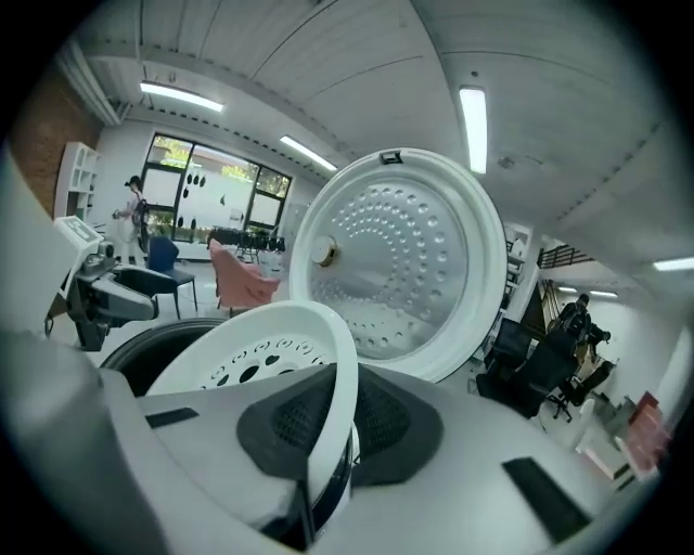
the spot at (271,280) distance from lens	172.3 centimetres.
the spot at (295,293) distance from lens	21.4 centimetres.
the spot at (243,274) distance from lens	145.0 centimetres.
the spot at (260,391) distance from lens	7.1 centimetres.
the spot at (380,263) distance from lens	15.8 centimetres.
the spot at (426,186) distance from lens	14.5 centimetres.
